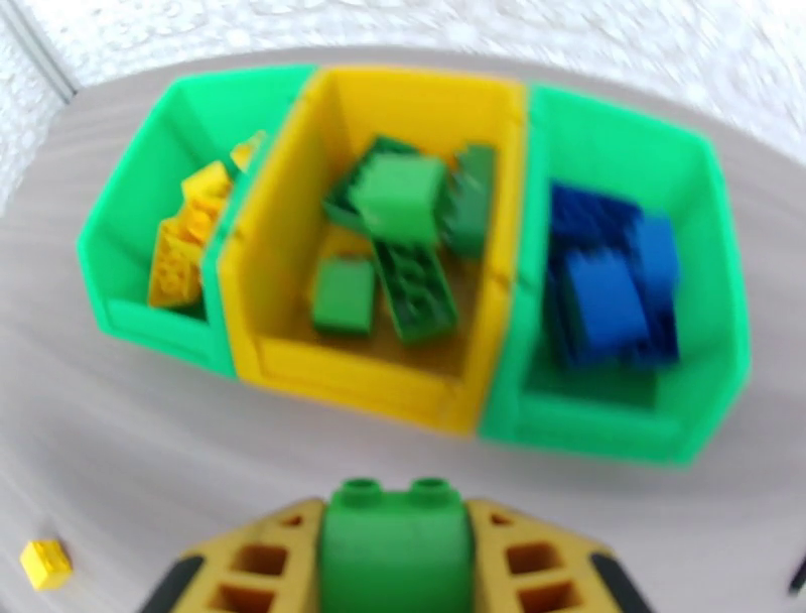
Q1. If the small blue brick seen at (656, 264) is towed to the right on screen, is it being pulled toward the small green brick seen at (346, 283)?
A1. no

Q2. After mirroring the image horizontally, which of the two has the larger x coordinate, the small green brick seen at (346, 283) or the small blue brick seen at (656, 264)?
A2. the small green brick

